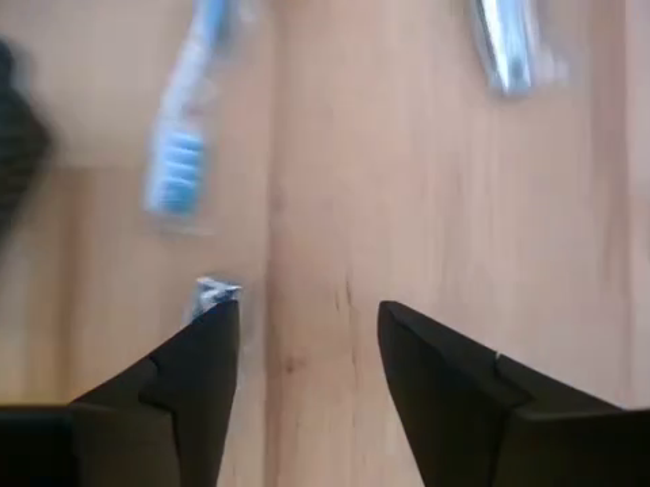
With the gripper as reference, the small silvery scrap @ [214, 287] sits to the left.
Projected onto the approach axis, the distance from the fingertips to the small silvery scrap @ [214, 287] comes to 5.2 cm.
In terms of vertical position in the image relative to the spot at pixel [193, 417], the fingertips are further up.
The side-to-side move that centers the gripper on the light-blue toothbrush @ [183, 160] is 4.3 cm left.
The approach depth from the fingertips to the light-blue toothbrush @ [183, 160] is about 6.7 cm.
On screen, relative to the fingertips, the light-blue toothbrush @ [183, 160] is higher.
